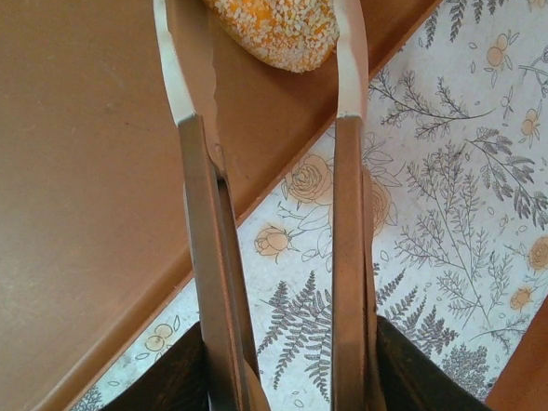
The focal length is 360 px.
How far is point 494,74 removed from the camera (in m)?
0.225

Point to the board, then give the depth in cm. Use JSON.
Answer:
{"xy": [75, 174], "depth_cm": 15.6}

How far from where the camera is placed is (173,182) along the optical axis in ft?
0.559

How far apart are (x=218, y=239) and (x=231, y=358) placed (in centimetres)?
2.6

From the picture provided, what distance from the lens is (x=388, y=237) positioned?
22.3 centimetres

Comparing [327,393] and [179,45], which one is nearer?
[179,45]

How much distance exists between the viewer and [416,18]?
189mm

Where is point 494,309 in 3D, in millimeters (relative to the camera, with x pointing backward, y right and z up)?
(-271, 169, -80)

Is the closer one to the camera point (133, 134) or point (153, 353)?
point (133, 134)

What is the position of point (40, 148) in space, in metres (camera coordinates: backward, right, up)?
(-0.150, -0.096, 0.023)

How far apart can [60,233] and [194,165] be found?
10.4 centimetres

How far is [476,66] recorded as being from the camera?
219mm

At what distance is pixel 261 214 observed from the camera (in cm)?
19.2

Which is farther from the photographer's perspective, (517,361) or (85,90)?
(517,361)

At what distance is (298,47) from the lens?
138 millimetres

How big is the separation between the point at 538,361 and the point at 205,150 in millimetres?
370

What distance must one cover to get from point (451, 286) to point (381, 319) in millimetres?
194

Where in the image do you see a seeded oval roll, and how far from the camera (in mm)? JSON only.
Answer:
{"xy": [275, 16], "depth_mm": 128}

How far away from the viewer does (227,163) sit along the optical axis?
0.582ft
